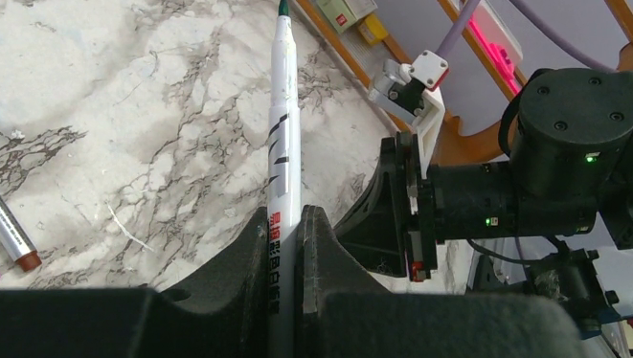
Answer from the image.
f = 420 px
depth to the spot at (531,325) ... 3.3 cm.
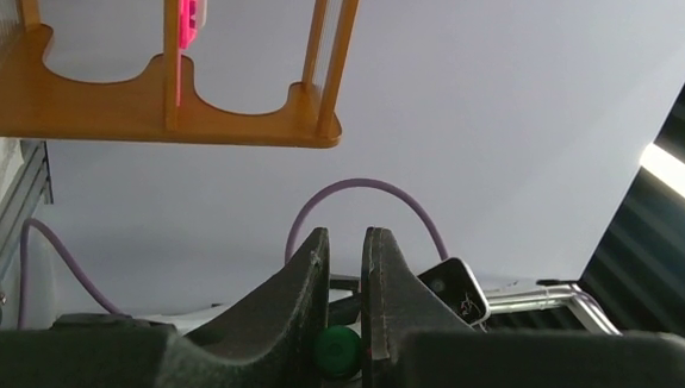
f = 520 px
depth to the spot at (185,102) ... 48.1 cm.
